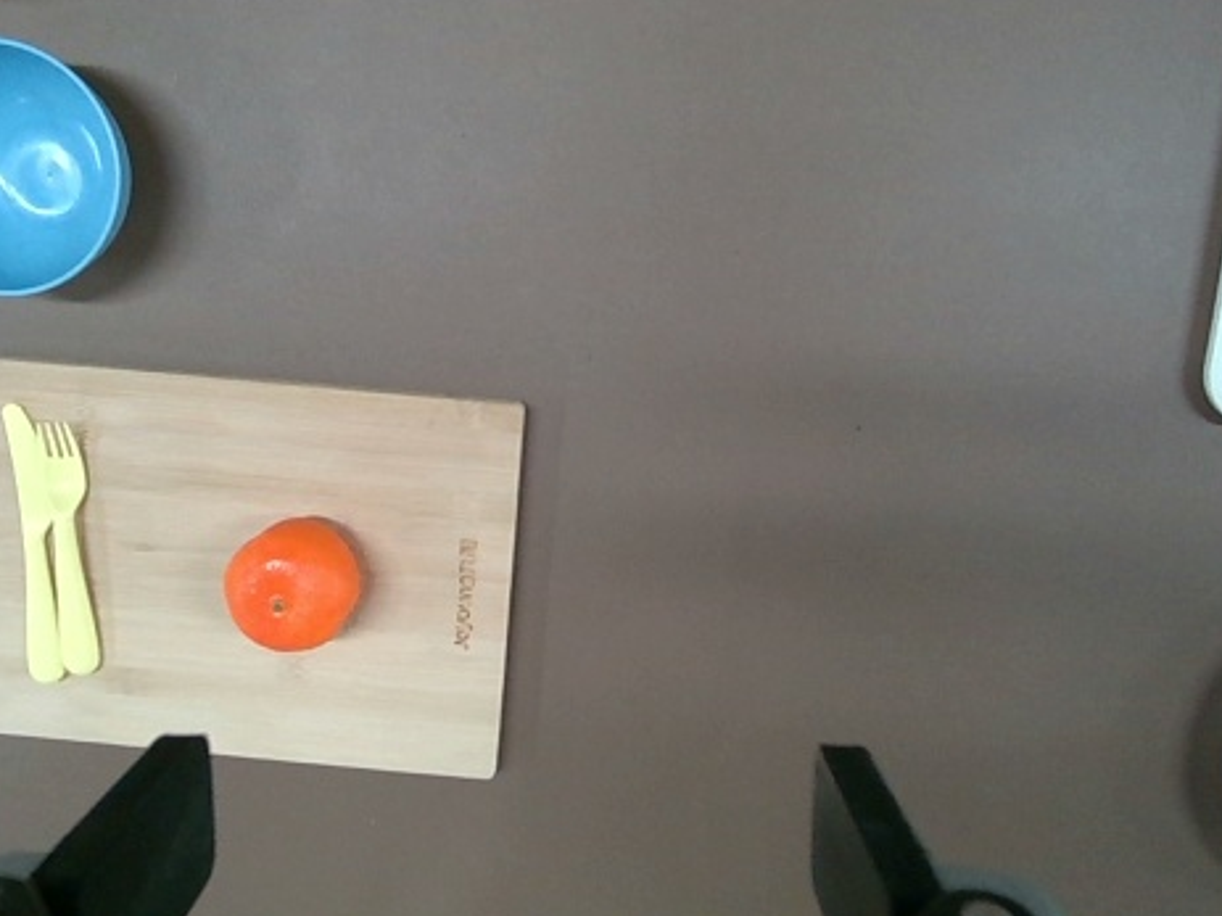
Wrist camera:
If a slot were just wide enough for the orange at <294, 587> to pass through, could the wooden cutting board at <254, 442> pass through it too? no
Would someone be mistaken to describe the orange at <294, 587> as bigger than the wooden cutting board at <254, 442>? yes
